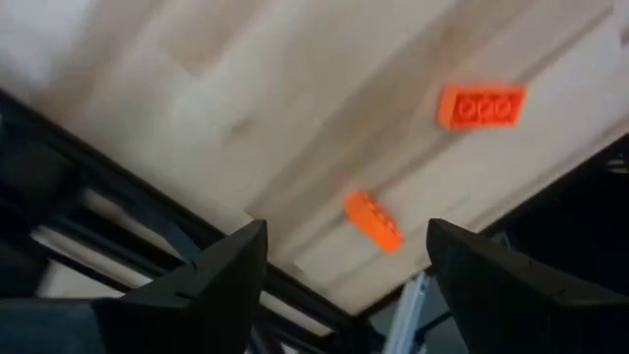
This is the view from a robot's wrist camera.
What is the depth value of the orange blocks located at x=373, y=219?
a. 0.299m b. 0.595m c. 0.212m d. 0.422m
a
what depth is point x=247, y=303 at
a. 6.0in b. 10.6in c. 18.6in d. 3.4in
d
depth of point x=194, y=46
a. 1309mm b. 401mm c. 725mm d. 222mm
d
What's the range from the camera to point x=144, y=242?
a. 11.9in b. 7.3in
a
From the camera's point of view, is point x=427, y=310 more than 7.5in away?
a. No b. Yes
b
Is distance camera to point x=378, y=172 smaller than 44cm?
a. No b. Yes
b
